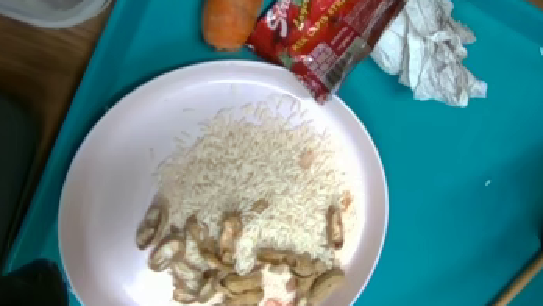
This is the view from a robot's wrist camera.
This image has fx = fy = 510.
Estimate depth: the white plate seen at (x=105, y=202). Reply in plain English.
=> The depth of the white plate seen at (x=105, y=202) is 29.1cm.
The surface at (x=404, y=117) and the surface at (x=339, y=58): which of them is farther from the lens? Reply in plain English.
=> Of the surface at (x=404, y=117) and the surface at (x=339, y=58), the camera is farther from the surface at (x=404, y=117).
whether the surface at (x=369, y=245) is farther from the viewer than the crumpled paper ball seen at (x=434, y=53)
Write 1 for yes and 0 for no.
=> 1
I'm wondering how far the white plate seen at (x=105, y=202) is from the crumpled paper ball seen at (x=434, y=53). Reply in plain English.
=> The distance of the crumpled paper ball seen at (x=434, y=53) from the white plate seen at (x=105, y=202) is about 20.0cm.
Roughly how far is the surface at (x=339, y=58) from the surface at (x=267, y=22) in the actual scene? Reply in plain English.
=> The estimated distance from the surface at (x=267, y=22) to the surface at (x=339, y=58) is 4.5cm.
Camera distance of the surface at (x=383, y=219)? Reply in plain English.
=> Measured from the camera, the surface at (x=383, y=219) is 31.1cm away.
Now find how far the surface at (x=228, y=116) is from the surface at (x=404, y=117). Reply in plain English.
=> distance from the surface at (x=404, y=117) to the surface at (x=228, y=116) is roughly 11.3cm
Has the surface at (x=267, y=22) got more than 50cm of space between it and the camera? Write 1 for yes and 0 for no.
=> 0
